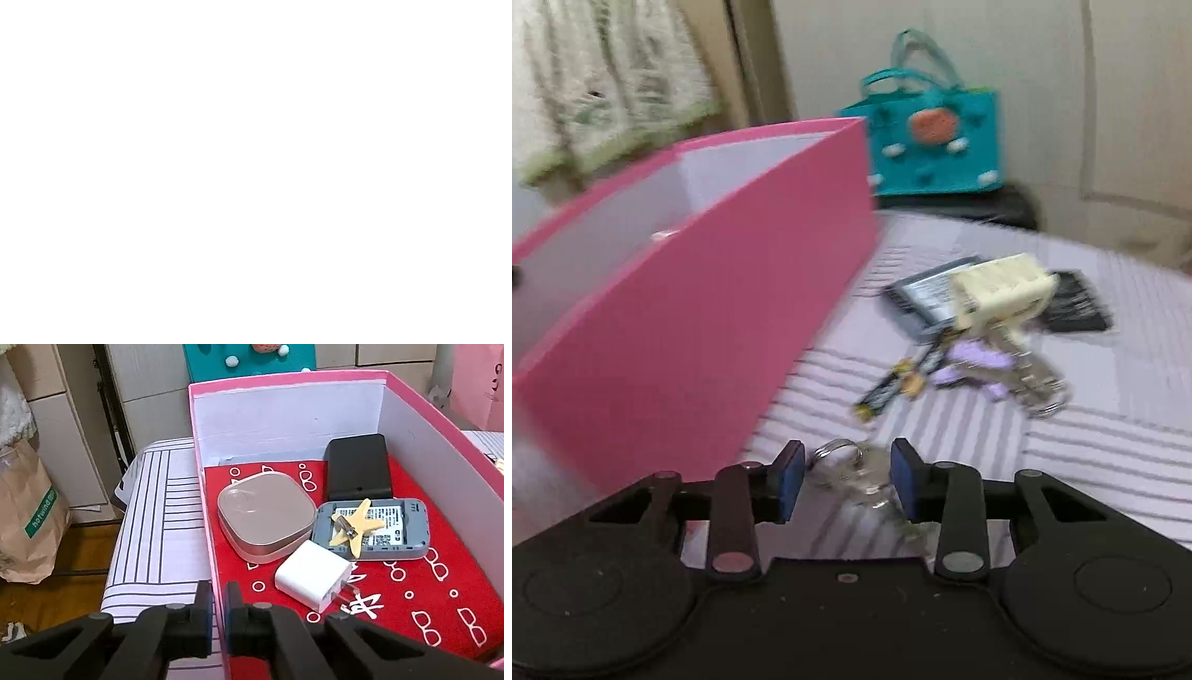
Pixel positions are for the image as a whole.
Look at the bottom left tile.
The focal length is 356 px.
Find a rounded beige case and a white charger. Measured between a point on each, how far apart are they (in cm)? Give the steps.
Rounded beige case: pixel (264, 518), depth ≈ 27.9 cm
White charger: pixel (311, 577), depth ≈ 23.9 cm
Difference across the image ≈ 5.0 cm
Depth difference = 27.9 − 23.9 = 4.0 cm
Straight-line distance = √(difference across the image² + depth difference²) = √(5.0² + 4.0²) = 6.4 cm
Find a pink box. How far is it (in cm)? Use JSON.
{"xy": [487, 480], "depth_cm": 19.7}
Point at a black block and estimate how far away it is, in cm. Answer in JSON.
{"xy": [356, 465], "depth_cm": 32.0}
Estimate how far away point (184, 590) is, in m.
0.28
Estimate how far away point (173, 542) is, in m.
0.32
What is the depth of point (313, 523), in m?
0.27
